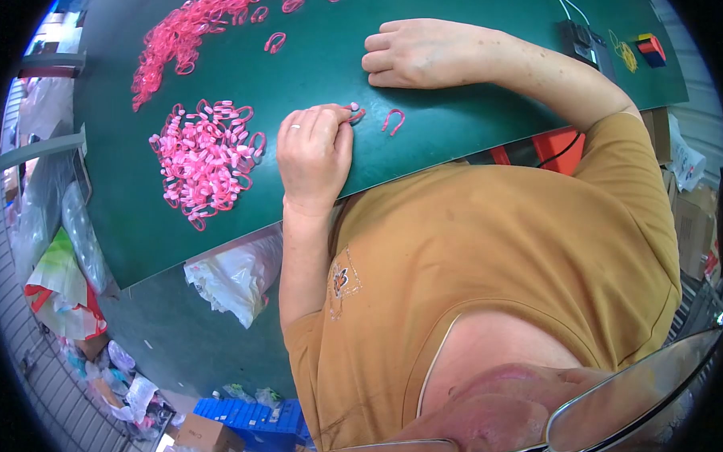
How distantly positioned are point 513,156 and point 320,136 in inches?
40.23

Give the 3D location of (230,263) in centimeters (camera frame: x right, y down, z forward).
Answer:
(-47.1, 13.7, 78.4)

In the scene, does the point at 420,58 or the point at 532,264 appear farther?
the point at 420,58

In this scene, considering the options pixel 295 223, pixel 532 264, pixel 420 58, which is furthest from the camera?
pixel 295 223

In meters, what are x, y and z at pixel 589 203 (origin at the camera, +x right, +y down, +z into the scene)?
(0.200, -0.019, 0.144)

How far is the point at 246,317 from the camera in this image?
731 mm

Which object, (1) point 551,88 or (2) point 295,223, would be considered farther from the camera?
(2) point 295,223

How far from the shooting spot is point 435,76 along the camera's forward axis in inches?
7.89

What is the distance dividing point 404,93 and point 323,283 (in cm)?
28.6

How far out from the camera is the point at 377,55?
0.212 meters

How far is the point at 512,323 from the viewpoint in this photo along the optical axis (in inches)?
5.47

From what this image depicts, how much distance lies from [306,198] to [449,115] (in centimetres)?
21.9

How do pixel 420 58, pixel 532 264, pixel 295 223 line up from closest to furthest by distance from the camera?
pixel 532 264 → pixel 420 58 → pixel 295 223

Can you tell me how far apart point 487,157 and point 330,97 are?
962 mm

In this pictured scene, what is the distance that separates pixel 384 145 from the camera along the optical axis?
305mm

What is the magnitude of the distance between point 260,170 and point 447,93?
0.929 ft

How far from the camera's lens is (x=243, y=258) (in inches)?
31.89

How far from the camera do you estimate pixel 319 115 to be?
233 millimetres

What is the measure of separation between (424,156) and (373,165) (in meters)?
0.070

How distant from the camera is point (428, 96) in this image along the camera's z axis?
0.289 metres

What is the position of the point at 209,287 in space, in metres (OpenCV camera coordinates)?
(-0.478, 0.195, 0.648)

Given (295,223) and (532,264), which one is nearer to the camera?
(532,264)

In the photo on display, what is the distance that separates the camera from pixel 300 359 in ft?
0.859
